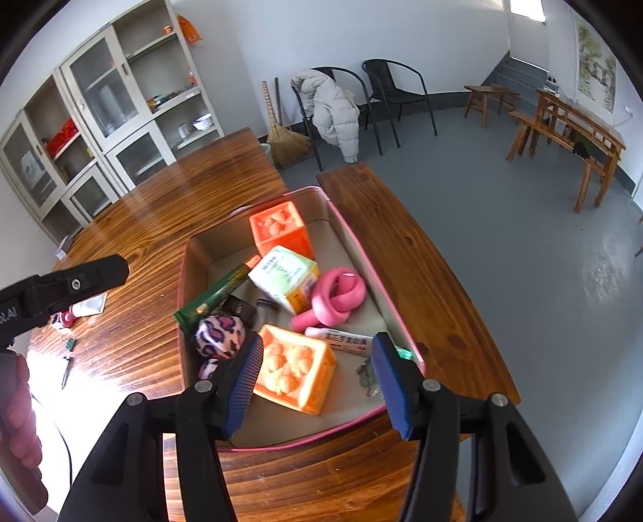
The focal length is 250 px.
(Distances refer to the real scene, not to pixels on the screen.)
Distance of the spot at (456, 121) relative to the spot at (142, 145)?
117.3 inches.

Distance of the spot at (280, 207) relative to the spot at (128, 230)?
18.0 inches.

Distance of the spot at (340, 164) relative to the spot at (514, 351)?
65.3 inches.

